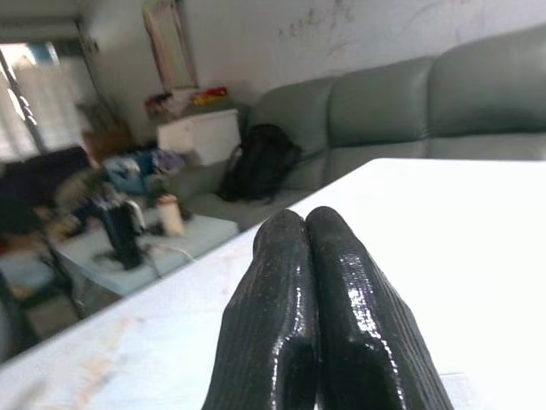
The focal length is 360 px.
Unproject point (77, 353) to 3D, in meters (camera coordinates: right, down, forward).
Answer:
(-0.193, 0.146, 0.355)

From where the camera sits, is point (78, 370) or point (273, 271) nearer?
point (273, 271)

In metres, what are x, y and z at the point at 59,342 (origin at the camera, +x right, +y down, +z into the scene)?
(-0.224, 0.144, 0.377)

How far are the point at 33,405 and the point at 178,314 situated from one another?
13.9 cm

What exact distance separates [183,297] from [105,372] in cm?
11.4

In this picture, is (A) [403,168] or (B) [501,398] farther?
(A) [403,168]

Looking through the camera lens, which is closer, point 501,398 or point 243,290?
point 243,290

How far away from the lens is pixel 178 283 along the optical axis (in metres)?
0.448

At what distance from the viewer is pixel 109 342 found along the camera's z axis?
0.361m

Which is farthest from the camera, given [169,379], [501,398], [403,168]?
[403,168]

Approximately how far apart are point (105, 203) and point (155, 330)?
80.1cm

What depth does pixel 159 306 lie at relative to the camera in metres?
0.407

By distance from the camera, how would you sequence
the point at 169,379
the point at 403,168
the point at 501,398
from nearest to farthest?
the point at 501,398 → the point at 169,379 → the point at 403,168

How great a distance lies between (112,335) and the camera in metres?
0.371

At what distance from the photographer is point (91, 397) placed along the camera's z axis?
0.295 m

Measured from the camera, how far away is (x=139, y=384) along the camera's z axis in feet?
0.978

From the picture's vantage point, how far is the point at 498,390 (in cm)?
23.3

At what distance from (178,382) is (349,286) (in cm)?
27.6

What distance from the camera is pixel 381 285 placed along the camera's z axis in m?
0.066

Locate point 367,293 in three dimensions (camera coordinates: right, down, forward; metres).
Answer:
(0.016, 0.015, 0.063)

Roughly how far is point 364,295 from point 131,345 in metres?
0.348

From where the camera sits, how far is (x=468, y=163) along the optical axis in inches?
29.78
